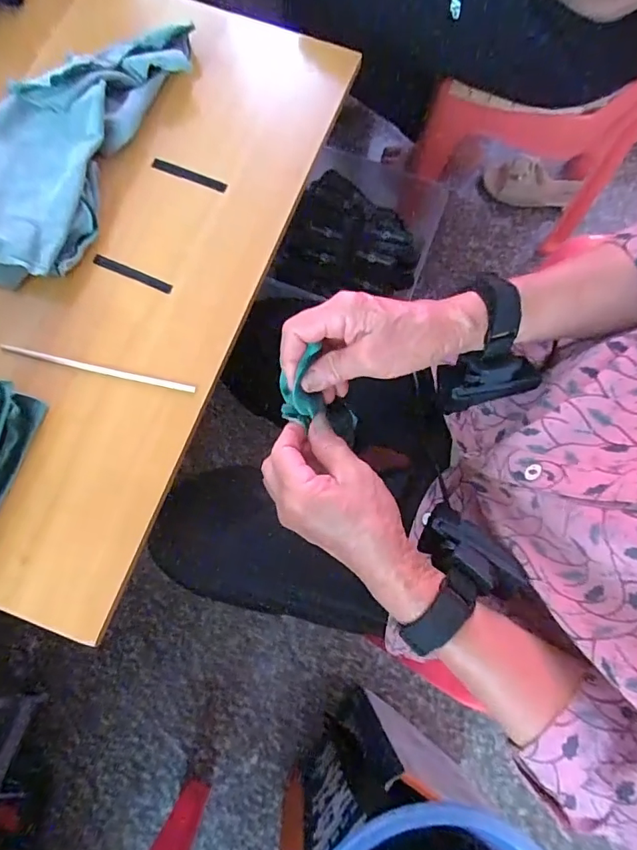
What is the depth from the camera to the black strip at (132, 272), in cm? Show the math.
Opposite edges: (94, 258), (172, 290)
Physical size across the line of sight ≈ 7.5 cm
Apparent size = √((172 - 94)² + (290 - 258)²) = 84 px
Focal length ≈ 490 px
Distance from the camera = focal length · physical size / apparent size = 490 · 7.5 / 84 = 43.8 cm
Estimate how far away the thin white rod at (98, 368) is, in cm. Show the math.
Opposite edges: (0, 347), (196, 391)
Physical size across the line of sight ≈ 16.9 cm
Apparent size = √((196 - 0)² + (391 - 347)²) = 201 px
Distance from the camera = focal length · physical size / apparent size = 490 · 16.9 / 201 = 41.2 cm
